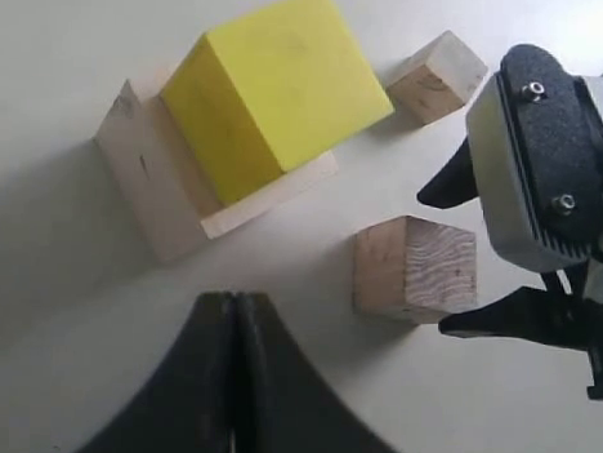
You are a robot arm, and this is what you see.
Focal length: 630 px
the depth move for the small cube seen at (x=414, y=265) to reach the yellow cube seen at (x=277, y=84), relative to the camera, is closer
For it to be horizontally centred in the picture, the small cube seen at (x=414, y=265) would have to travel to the left.
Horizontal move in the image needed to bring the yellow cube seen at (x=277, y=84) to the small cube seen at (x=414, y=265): right.
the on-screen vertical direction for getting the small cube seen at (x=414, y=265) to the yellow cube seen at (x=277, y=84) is up
